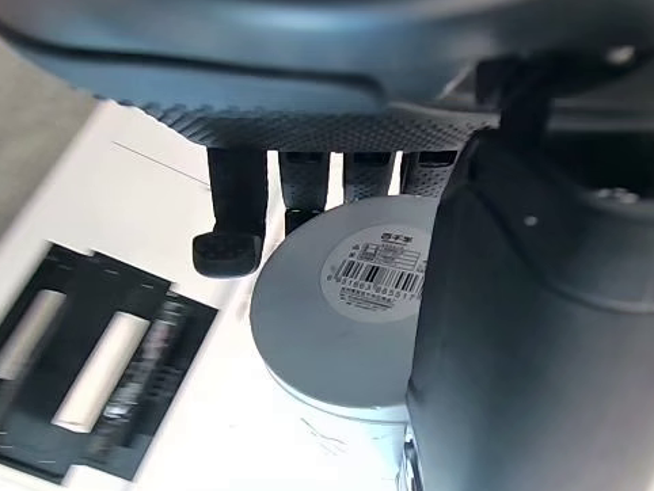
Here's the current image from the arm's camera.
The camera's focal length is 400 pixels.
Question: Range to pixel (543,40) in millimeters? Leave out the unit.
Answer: 44

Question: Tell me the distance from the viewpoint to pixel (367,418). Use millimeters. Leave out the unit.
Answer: 82

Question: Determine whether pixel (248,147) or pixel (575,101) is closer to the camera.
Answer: pixel (575,101)

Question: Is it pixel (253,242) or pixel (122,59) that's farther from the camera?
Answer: pixel (253,242)

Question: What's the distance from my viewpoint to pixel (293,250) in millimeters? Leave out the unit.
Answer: 112

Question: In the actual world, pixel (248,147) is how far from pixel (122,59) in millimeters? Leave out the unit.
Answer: 63

